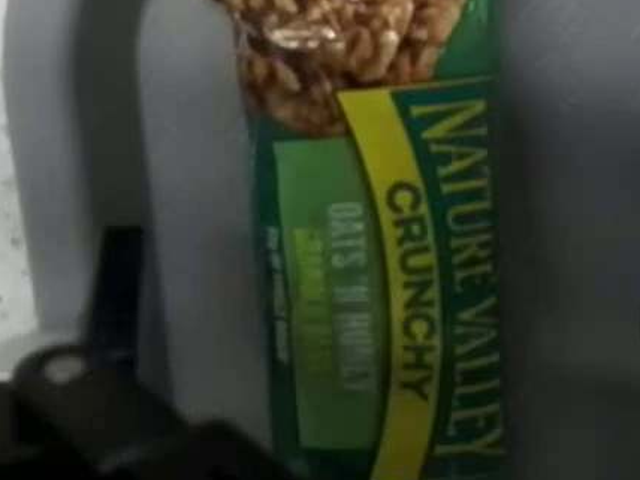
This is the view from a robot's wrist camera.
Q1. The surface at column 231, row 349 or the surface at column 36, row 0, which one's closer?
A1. surface at column 36, row 0

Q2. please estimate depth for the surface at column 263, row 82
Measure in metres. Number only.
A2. 0.166

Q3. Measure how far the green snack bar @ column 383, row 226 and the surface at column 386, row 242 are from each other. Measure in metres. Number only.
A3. 0.003

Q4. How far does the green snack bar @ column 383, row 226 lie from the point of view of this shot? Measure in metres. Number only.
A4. 0.171

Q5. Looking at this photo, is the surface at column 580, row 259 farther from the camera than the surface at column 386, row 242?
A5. yes

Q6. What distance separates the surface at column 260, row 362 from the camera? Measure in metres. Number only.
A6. 0.205

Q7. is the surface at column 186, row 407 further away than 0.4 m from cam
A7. no

